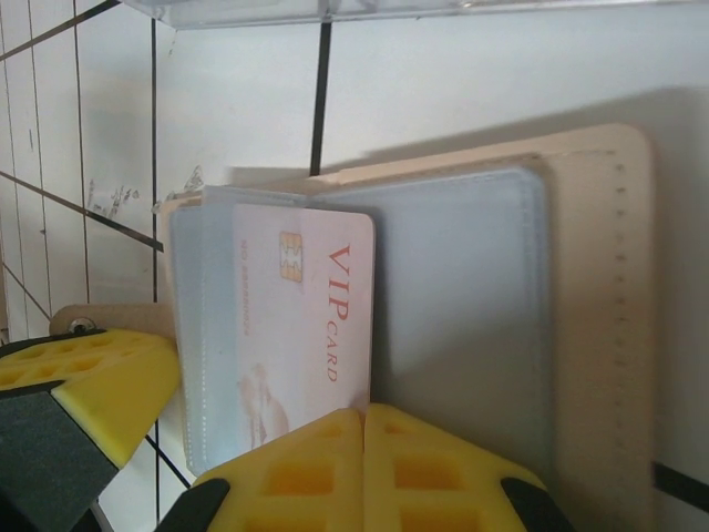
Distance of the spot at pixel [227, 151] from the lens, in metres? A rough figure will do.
That's 0.14 metres.
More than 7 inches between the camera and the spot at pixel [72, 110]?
yes
